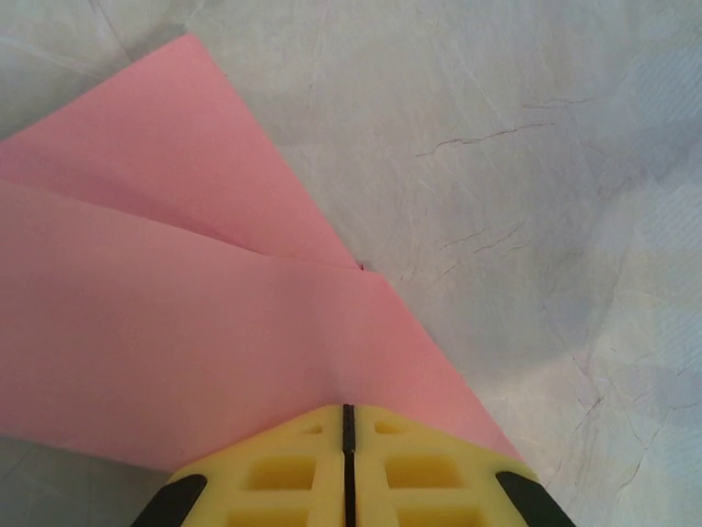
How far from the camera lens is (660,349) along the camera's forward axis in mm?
214

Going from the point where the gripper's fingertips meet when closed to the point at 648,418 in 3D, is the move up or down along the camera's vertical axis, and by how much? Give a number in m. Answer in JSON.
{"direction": "down", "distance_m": 0.038}

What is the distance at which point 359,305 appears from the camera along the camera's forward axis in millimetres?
98

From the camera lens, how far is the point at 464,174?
12.3cm

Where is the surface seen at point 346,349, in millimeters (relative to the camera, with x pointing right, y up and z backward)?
(0, -19, -95)

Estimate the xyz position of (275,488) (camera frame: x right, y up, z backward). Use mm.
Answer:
(-12, -37, -71)

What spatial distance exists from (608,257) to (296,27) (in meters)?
0.16

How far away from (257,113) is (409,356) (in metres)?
0.07

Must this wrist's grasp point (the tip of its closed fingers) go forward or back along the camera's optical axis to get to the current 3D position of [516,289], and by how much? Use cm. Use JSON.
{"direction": "forward", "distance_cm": 4.5}

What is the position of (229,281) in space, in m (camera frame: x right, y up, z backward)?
(-0.021, -0.003, -0.081)

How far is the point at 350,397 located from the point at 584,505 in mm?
130

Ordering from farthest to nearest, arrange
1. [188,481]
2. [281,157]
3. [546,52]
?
1. [546,52]
2. [281,157]
3. [188,481]

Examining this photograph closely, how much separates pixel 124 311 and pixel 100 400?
1.4 centimetres

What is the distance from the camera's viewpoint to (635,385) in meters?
0.20

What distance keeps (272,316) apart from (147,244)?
0.03 meters

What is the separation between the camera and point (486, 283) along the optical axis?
129 mm

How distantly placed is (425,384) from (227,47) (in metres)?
0.09

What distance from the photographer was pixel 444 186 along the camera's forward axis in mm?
118

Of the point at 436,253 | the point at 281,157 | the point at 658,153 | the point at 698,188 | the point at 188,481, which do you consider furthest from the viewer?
the point at 698,188

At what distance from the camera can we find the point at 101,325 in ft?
0.22

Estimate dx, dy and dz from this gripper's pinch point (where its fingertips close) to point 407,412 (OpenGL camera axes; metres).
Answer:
(0.015, -0.001, -0.012)

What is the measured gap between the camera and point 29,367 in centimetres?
6.3

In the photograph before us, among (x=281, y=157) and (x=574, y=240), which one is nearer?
(x=281, y=157)

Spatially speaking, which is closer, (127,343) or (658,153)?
(127,343)

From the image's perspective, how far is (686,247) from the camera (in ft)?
0.78

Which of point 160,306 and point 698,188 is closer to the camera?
point 160,306

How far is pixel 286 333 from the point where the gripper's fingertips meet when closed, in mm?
25
